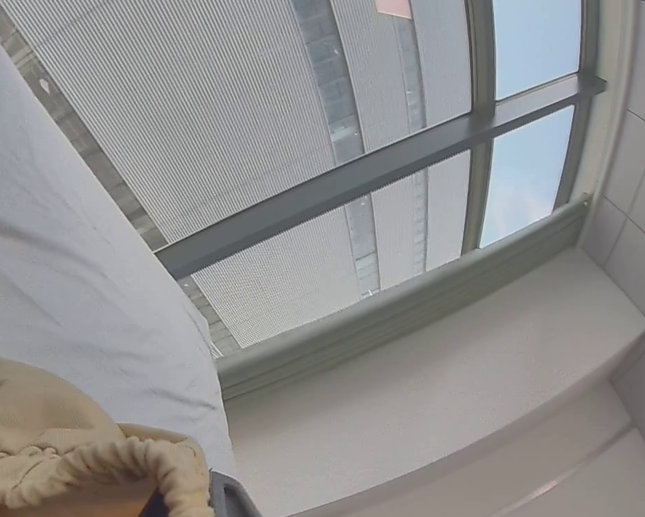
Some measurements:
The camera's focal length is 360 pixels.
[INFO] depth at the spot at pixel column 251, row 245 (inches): 59.9
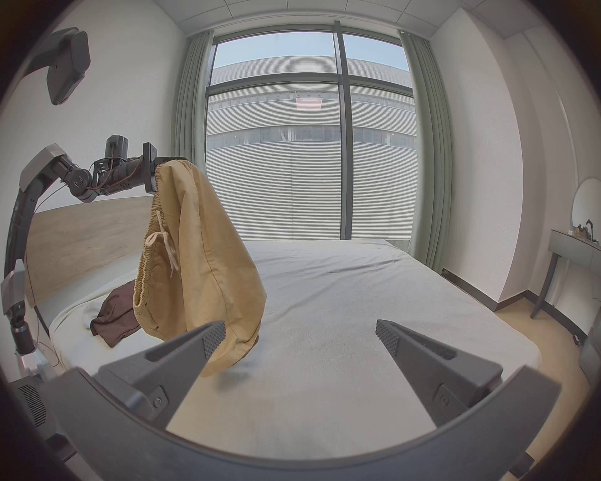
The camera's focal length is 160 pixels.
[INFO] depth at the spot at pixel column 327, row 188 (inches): 60.0
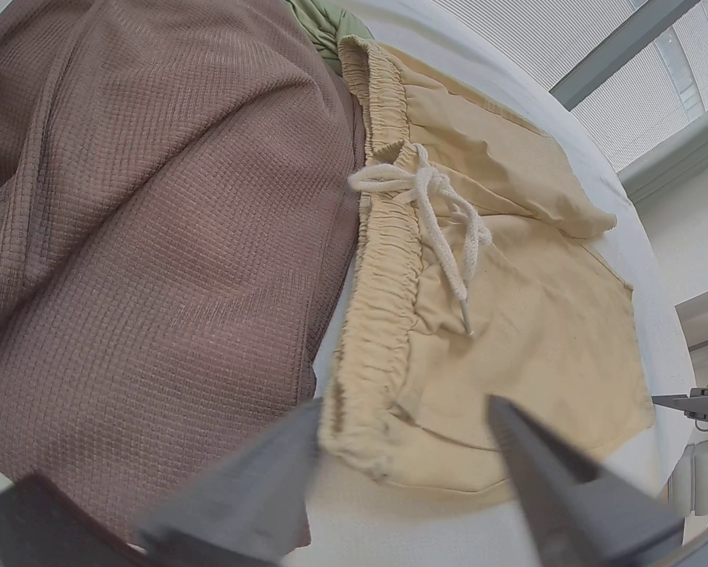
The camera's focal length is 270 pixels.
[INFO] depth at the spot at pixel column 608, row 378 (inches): 8.5
